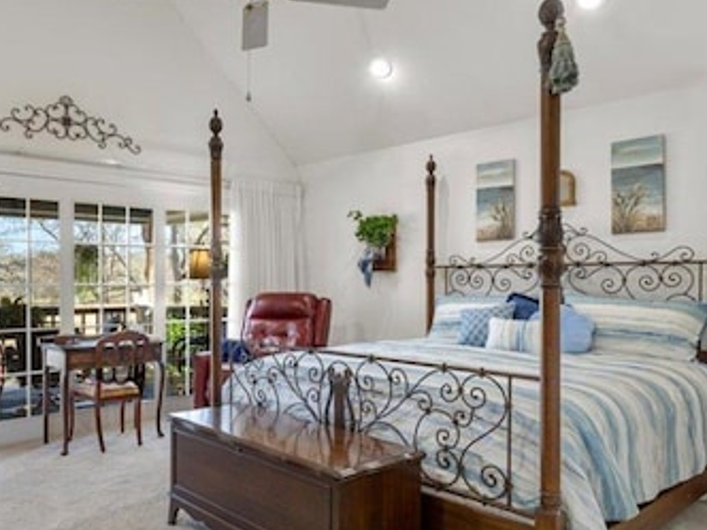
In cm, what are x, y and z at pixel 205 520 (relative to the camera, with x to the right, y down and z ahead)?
(-69, 118, 304)

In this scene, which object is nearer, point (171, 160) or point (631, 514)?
point (631, 514)

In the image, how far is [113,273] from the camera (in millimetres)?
5331

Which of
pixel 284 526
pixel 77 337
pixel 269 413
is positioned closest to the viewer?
pixel 284 526

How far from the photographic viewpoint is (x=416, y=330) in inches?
233

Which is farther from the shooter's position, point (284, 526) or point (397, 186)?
point (397, 186)

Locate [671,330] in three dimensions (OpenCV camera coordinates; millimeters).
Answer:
(1773, 380, 4188)

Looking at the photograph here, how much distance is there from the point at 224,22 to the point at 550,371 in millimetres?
4219

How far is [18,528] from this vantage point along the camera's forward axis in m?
3.11

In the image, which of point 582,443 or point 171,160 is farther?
point 171,160

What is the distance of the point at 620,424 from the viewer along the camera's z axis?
300 centimetres

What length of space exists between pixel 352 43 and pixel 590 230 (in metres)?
2.18

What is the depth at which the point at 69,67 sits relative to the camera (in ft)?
16.4

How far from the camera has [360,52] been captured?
17.3 feet

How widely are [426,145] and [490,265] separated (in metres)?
1.19

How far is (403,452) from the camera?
277cm

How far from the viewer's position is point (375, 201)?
6.21m

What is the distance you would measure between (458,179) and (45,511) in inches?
154

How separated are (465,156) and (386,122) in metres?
0.74

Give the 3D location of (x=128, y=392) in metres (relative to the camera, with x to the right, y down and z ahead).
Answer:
(-1.60, 0.91, 4.60)

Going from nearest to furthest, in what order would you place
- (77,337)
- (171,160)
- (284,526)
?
(284,526) → (77,337) → (171,160)

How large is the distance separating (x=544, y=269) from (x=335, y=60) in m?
3.39

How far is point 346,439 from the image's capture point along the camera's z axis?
2889 mm
